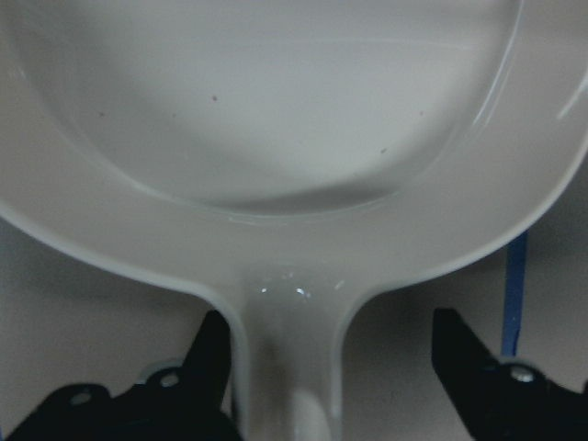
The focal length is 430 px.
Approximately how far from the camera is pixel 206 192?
0.18 m

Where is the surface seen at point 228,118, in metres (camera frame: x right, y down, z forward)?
(-0.029, -0.041, 0.173)

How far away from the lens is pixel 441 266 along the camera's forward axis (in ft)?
0.49

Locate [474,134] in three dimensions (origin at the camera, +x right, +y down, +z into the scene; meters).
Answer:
(0.075, -0.037, 0.187)

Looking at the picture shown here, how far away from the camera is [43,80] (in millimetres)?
157

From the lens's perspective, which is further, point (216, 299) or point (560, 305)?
point (560, 305)

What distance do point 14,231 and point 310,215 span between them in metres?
0.12

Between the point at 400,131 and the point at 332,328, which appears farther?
the point at 400,131

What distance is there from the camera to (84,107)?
0.534ft

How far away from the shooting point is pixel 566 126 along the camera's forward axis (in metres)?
0.17

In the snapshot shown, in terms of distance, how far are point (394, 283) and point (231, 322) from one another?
57 mm

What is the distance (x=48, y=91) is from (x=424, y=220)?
5.95 inches

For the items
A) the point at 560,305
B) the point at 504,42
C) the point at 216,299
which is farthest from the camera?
the point at 560,305

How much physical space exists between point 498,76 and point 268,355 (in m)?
0.15

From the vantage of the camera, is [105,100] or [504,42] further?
[504,42]

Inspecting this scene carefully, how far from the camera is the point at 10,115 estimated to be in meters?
0.14

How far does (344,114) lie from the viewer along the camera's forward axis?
0.596 feet

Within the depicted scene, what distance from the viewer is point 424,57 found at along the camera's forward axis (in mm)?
184

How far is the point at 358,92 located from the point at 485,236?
7.8 cm

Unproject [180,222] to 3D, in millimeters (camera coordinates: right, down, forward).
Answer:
(-46, 1, 163)

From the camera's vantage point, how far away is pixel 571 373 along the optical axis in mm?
229

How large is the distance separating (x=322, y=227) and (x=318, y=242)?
0.01 m

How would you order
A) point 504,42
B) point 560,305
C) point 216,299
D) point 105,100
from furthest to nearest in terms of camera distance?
point 560,305 > point 504,42 > point 105,100 > point 216,299
